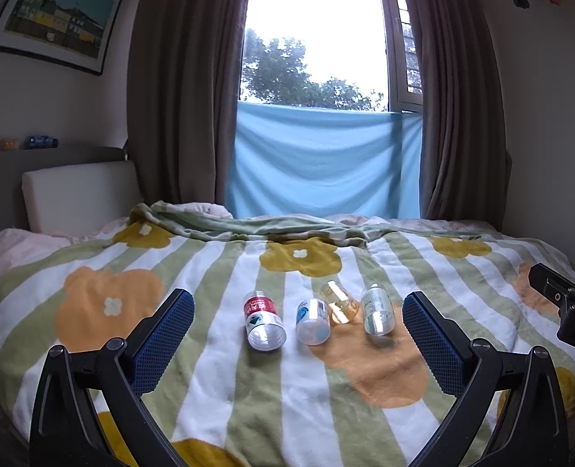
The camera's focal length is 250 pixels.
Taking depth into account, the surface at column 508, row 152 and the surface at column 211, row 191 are 1648 mm apart.
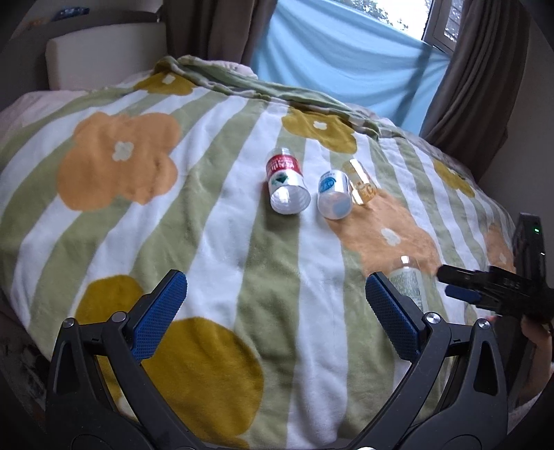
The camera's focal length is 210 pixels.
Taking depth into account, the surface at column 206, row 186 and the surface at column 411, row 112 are 1308 mm apart.
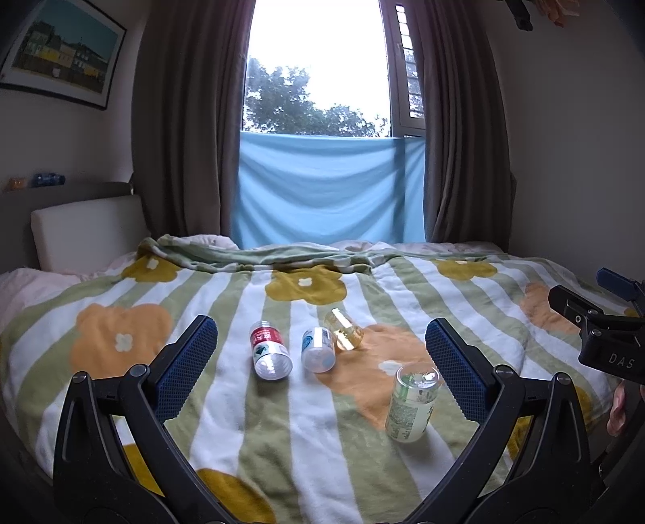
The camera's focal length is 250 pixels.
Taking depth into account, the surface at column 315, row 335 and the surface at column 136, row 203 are 1091 mm apart.
